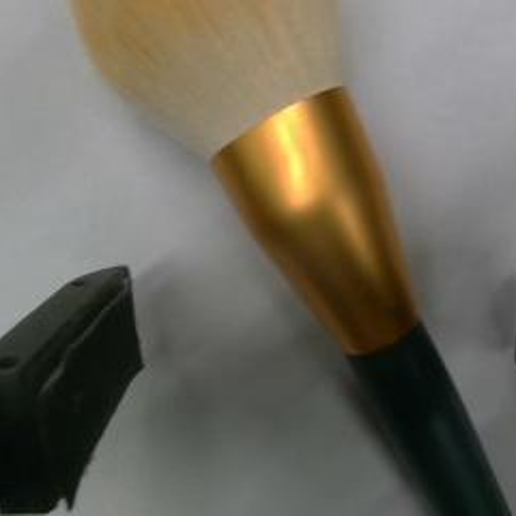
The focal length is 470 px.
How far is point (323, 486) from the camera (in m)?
0.11
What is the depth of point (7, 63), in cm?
10.2
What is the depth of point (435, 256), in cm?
10.3
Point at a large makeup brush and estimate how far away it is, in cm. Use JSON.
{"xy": [226, 65], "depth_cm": 7.6}
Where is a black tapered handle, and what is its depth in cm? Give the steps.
Position in the image: (403, 377)
Edges: (397, 451), (468, 415)
Size in pixels = √((468 - 397)² + (451 - 415)²) = 80 px
Actual size ≈ 1.6 cm
Distance from the camera = focal length × actual size / size in pixels = 470 × 1.6 / 80 = 9.4 cm
